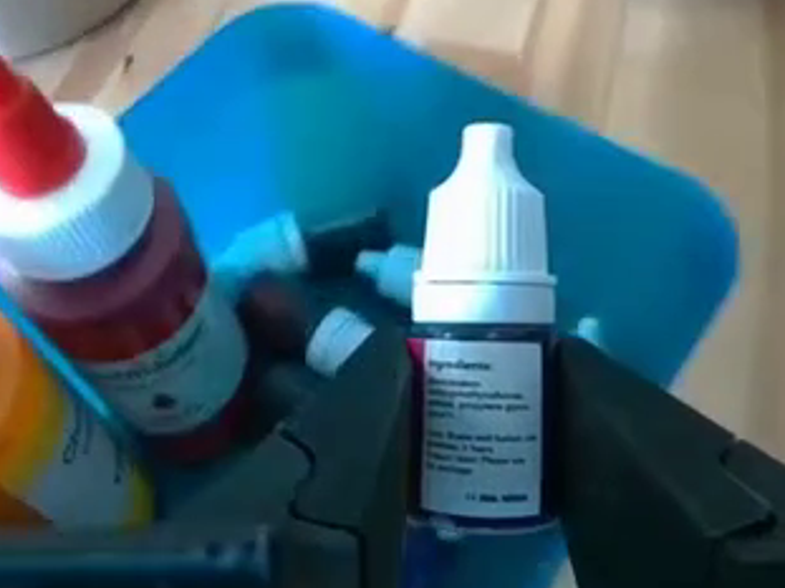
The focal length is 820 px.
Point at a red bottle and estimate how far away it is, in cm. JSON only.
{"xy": [76, 215], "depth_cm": 13.7}
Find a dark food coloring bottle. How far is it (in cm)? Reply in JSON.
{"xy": [485, 286], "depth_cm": 9.5}
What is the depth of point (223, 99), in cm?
21.3
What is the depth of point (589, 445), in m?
0.08
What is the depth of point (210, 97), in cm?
21.0
